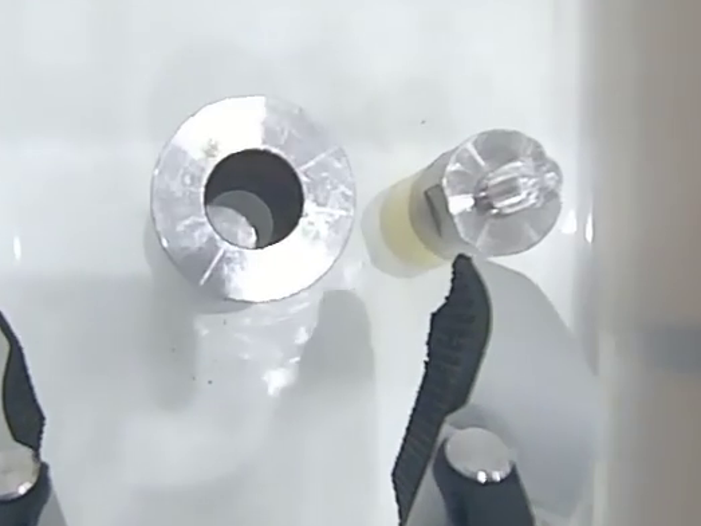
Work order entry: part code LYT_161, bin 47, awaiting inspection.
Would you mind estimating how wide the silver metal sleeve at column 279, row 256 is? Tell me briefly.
The silver metal sleeve at column 279, row 256: about 38 mm.
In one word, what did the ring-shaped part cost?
Unknown
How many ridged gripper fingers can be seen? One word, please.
Two
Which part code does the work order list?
The work order lists part code LYT_161.
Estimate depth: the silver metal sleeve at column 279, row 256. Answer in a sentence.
It's about 118 mm away.
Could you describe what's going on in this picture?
A shiny metal ring with a hole through it sits on a glossy white surface, next to a metal cylinder with a yellowish section. Dark, ridged gripper fingers reach in from the bottom of the view. Soft shadows and reflections show on the white surface.
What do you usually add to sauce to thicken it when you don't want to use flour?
Cornstarch mixed with water
